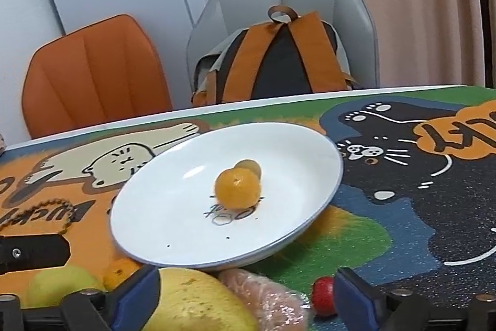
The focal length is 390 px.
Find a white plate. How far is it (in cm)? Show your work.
Pixel: (165, 222)
Edge pixels: (112, 232), (342, 164)
Size in the image = √((342 − 112)² + (232 − 164)²) = 240 px
Real size ≈ 19.8 cm
Depth = focal length × real size ÷ size in the image = 390 × 19.8 ÷ 240 = 32.2 cm
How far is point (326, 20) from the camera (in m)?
0.82
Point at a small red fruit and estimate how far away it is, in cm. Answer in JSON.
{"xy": [322, 288], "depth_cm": 23.4}
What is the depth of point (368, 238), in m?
0.29
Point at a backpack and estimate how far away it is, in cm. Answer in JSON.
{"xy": [275, 59], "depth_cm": 79.6}
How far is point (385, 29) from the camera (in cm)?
141.8
